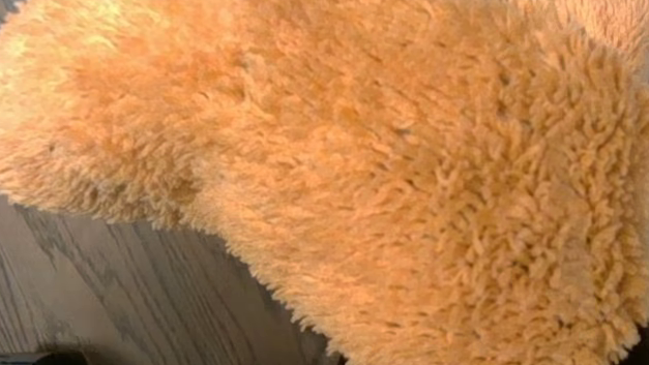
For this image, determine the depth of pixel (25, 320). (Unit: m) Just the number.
0.523
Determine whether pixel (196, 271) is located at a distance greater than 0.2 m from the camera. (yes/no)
yes
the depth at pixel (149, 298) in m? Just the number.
0.501
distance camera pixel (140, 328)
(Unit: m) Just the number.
0.512
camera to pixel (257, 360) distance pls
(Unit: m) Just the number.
0.509
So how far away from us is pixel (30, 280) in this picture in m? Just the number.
0.509
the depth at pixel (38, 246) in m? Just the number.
0.499
